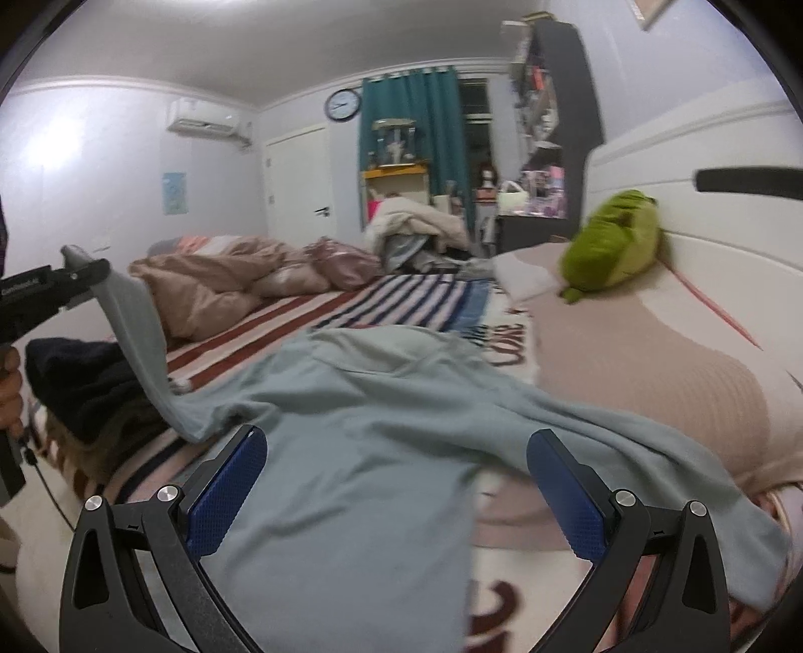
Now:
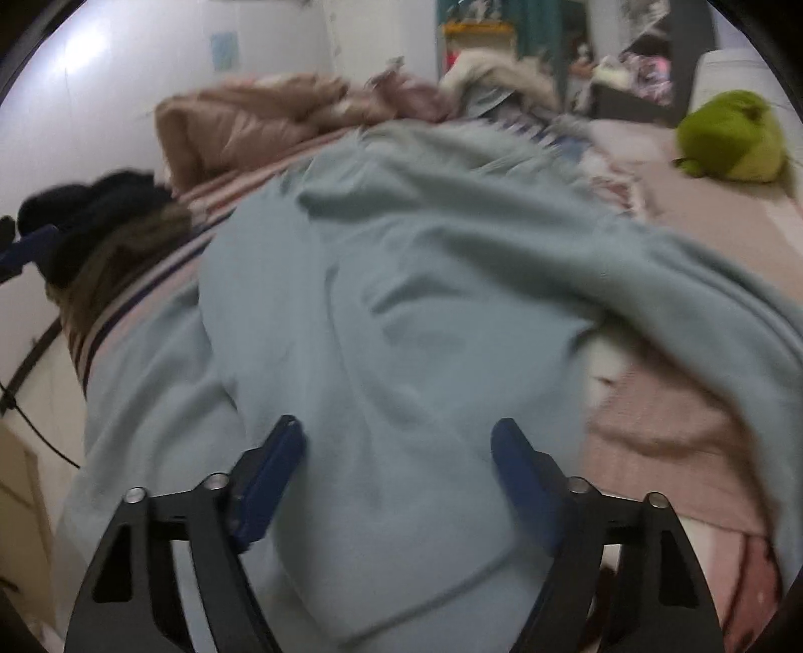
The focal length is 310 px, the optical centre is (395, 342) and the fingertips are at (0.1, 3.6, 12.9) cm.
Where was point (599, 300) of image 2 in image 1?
[482, 450]
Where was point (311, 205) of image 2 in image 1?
[282, 400]
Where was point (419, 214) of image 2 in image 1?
[363, 407]
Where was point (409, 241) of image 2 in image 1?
[361, 430]
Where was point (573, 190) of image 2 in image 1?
[469, 366]
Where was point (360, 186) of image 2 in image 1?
[317, 385]
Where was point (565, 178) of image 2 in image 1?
[464, 354]
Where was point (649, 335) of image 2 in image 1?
[515, 465]
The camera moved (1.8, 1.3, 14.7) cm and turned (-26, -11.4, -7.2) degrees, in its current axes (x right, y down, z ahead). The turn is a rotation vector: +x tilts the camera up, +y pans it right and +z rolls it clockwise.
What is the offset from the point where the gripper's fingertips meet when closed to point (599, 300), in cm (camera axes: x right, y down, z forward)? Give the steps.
In image 1: (482, 450)
Lens distortion: too large to triangulate
Depth ≈ 16.8 cm
Right of the camera ≈ 13.2 cm
Down from the camera ≈ -2.8 cm
From the fingertips = (right, down, depth) - fingertips = (13.2, -2.8, 16.8) - (0.1, 3.6, 12.9) = (13.1, -6.4, 3.9) cm
If I closed now, would that point be between the fingertips? no
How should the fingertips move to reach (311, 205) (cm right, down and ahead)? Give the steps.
In image 1: (282, 400)
Lens distortion: too large to triangulate
Depth ≈ 29.6 cm
Right of the camera ≈ -8.9 cm
Down from the camera ≈ -14.5 cm
From the fingertips = (right, down, depth) - fingertips = (-8.9, -14.5, 29.6) - (0.1, 3.6, 12.9) = (-9.0, -18.1, 16.7) cm
If I closed now, would that point be between the fingertips? no
